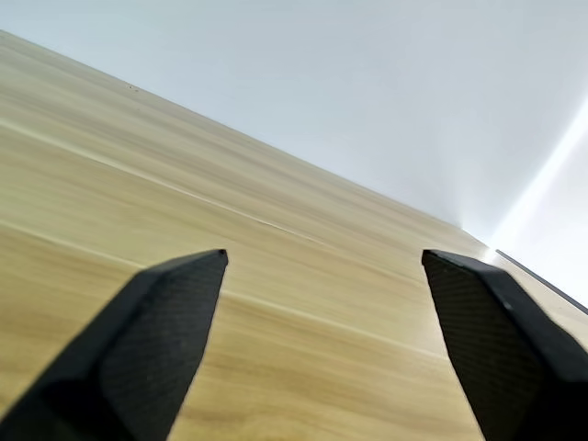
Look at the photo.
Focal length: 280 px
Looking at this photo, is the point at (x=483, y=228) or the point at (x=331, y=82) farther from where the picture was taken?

the point at (x=483, y=228)

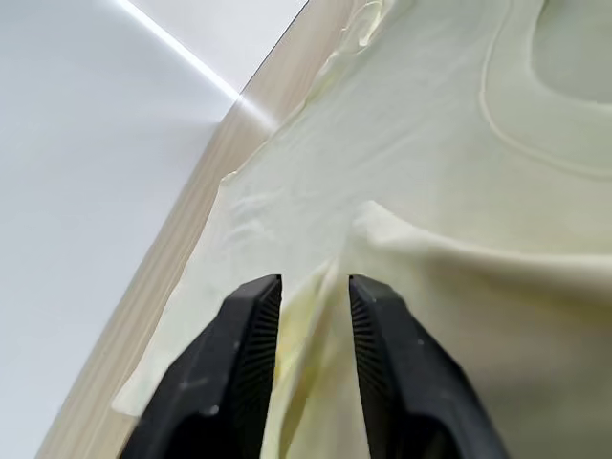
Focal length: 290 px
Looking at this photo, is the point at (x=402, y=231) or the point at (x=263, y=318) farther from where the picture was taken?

the point at (x=402, y=231)

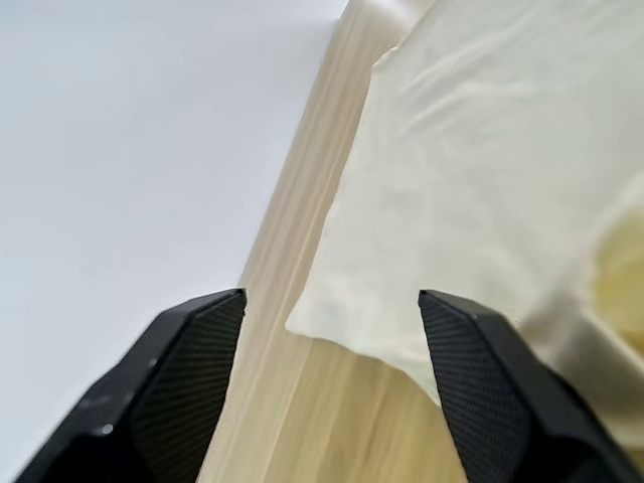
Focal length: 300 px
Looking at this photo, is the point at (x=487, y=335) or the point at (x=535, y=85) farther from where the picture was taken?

the point at (x=535, y=85)

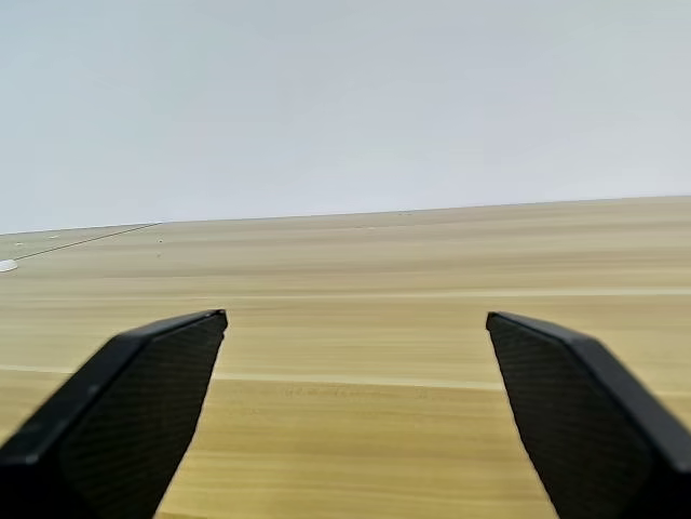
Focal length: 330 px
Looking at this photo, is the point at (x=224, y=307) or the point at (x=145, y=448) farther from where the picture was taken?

the point at (x=224, y=307)

